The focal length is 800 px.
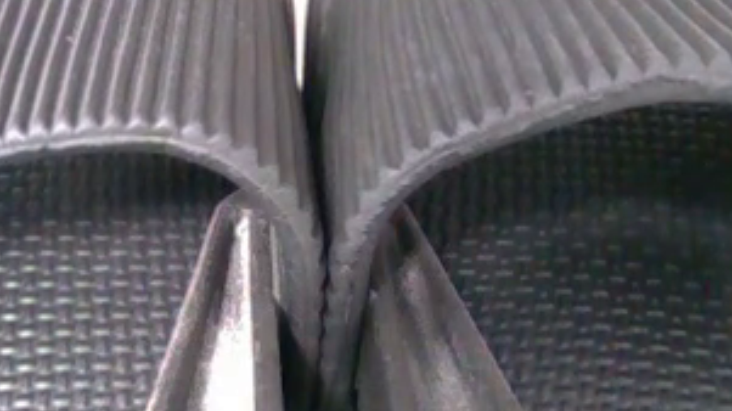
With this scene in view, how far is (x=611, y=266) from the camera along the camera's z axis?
14.2 cm

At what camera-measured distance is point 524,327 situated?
13.0cm

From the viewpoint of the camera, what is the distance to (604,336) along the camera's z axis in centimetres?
13.4

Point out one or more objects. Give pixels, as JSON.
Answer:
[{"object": "black slippers", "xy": [15, 178]}]

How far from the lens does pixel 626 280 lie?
141mm

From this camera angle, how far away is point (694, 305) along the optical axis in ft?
0.465

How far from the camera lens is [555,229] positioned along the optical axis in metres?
0.141
